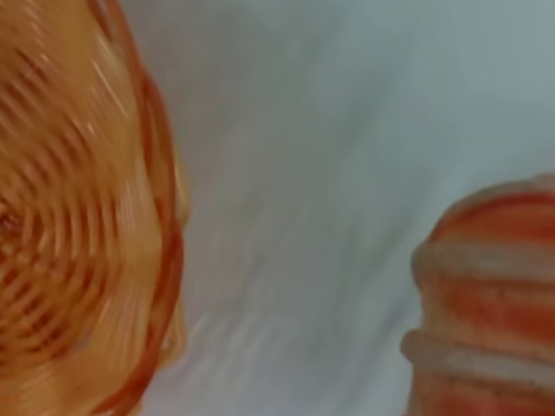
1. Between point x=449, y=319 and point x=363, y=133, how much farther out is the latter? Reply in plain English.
From the viewpoint, point x=363, y=133 is farther than point x=449, y=319 by approximately 2.0 inches.
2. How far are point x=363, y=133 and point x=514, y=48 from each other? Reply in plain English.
Between point x=363, y=133 and point x=514, y=48, the distance is 1.6 inches.
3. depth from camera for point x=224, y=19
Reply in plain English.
The camera is separated from point x=224, y=19 by 9.3 inches.
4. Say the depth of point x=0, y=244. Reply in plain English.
In camera coordinates, point x=0, y=244 has a depth of 8.9 inches.
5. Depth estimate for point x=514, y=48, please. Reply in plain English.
The camera depth at point x=514, y=48 is 8.6 inches.
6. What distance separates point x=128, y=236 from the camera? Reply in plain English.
Judging by eye, point x=128, y=236 is 8.5 inches from the camera.
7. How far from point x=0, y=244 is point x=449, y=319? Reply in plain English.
The Euclidean distance from point x=449, y=319 to point x=0, y=244 measures 4.4 inches.
